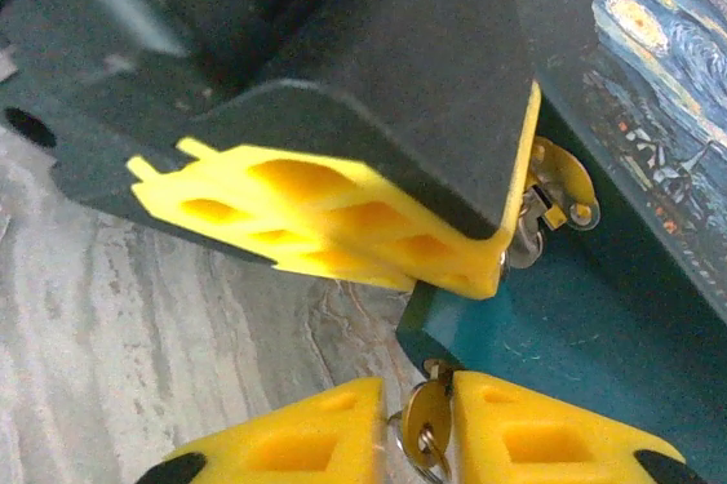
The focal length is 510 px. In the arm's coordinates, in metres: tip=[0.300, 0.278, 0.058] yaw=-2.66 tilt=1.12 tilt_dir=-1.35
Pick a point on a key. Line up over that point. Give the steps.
Key: at (428, 417)
Spot straight below the gripper: (420, 399)
Offset right in the picture ~ 0.000 m
Offset up in the picture ~ -0.004 m
Picture right, in the arm's axes = (cos(yaw), sin(yaw)) = (cos(-2.66), sin(-2.66)) = (-0.886, -0.463)
Picture up, in the arm's axes = (-sin(yaw), cos(yaw)) = (0.463, -0.886)
Move = offset right * picture right + offset up * picture up = 0.000 * (-0.886, -0.463) + (-0.004) * (0.463, -0.886) = (-0.002, 0.004) m
Goal = tip + move = (0.300, 0.278) + (-0.002, 0.004) = (0.298, 0.282) m
Distance to move = sqrt((-0.002)**2 + 0.004**2) = 0.004 m
Lined up before the move (within 0.02 m)? 0.004 < 0.02, so yes
